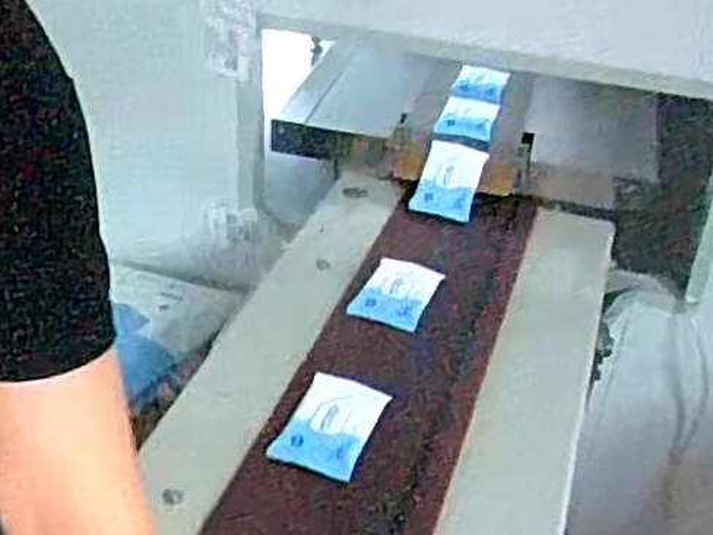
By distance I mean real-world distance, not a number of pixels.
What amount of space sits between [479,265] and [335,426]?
58.6 cm

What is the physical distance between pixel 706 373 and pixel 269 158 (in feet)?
3.48

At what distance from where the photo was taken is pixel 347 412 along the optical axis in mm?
1068

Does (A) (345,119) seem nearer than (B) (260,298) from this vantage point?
No

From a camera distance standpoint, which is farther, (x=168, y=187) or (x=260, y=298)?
(x=168, y=187)

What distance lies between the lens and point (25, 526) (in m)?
0.52

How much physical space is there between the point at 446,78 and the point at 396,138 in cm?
31.4

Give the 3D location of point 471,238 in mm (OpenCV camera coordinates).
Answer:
(204, -51, 1642)

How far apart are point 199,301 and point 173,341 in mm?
186

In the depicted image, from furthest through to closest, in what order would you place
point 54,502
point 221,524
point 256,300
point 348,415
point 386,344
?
point 256,300 → point 386,344 → point 348,415 → point 221,524 → point 54,502

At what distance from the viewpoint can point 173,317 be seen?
5.493 feet

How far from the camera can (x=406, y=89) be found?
2.08m

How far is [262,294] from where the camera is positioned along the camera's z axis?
1377 mm

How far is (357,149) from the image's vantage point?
6.179 ft

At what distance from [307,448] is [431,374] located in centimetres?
22.2

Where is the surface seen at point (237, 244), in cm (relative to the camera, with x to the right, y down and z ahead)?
(-24.8, -4.7, 191.7)

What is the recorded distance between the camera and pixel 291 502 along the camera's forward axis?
963 millimetres

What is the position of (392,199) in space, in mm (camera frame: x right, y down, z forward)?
(68, -129, 1756)

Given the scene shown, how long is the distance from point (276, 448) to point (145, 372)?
637mm

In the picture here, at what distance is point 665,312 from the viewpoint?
2.04 meters

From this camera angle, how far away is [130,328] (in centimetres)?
159.4

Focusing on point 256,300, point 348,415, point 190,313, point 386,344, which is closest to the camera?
point 348,415

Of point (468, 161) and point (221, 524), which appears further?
point (468, 161)
